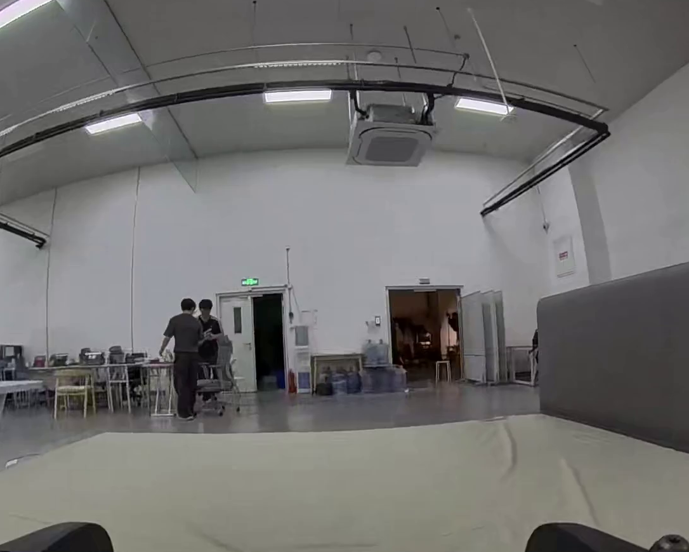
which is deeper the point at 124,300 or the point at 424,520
the point at 124,300
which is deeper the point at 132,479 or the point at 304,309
the point at 304,309
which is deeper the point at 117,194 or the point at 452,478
the point at 117,194
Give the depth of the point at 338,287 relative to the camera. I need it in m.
about 7.30 m
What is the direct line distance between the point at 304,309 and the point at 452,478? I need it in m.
about 6.50 m
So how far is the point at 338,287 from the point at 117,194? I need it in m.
about 5.59 m
